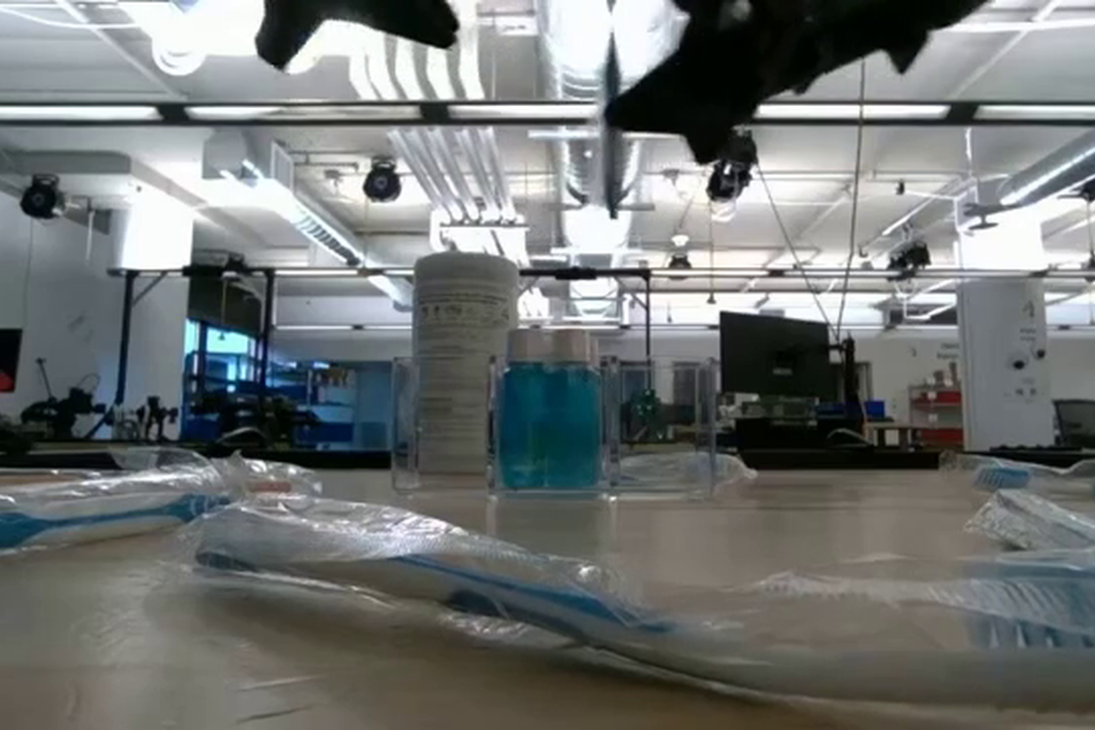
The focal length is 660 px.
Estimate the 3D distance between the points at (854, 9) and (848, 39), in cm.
1.7
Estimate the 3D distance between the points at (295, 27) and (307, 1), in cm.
1.6
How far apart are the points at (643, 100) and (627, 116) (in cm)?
1.4
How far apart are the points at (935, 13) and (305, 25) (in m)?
0.401
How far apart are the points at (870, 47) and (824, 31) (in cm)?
4.4
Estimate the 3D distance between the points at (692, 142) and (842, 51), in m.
0.128
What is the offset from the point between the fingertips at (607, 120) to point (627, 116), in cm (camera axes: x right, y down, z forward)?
1.3, 0.0, -0.8
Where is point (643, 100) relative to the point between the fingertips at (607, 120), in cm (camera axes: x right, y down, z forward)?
2.3, -0.9, -1.1
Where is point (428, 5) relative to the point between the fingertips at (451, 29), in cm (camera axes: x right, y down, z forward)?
-0.7, 0.0, -2.7
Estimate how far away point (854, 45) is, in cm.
43.0
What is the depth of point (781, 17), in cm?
34.6
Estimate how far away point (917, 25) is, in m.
0.424
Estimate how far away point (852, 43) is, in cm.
42.8
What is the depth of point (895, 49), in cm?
44.8
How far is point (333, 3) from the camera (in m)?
0.293
